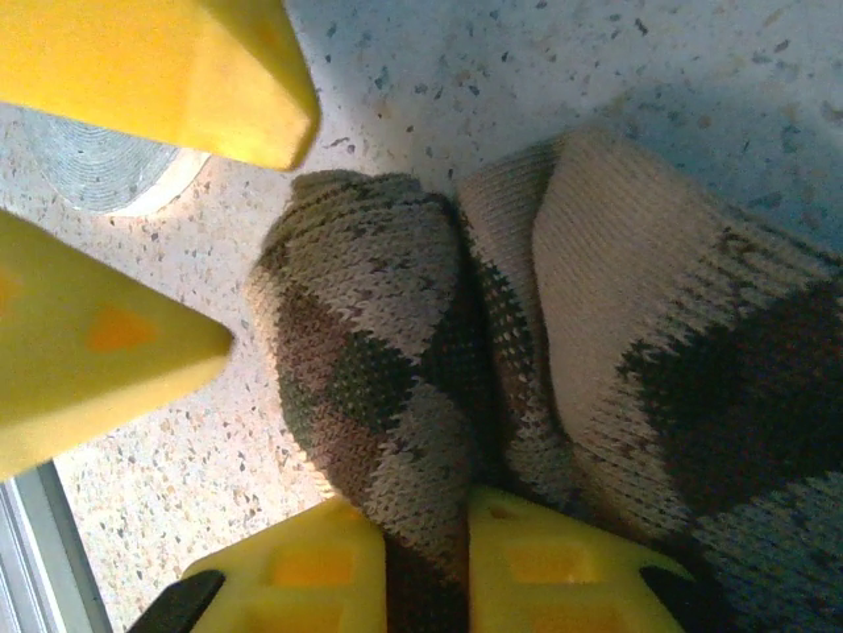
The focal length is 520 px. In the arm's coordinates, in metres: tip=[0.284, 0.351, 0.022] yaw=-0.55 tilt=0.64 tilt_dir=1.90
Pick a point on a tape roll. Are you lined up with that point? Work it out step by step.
Tape roll: at (103, 170)
Going straight down, the gripper lands at: (469, 483)
Gap right in the image ≈ -0.118 m
Gap up in the image ≈ 0.078 m
Image right, in the arm's axes = (cos(yaw), sin(yaw)) = (cos(-0.55), sin(-0.55)) = (0.853, -0.523)
Image up, in the arm's axes = (-sin(yaw), cos(yaw)) = (0.523, 0.853)
Move = gap right · image right + gap up · image up = -0.118 · (0.853, -0.523) + 0.078 · (0.523, 0.853) = (-0.060, 0.128) m
Target = tip + move = (0.284, 0.351) + (-0.060, 0.128) = (0.224, 0.479) m
Length of the move = √((-0.060)² + 0.128²) = 0.141 m
Lined up (within 0.02 m)? 0.141 ≥ 0.02, so no
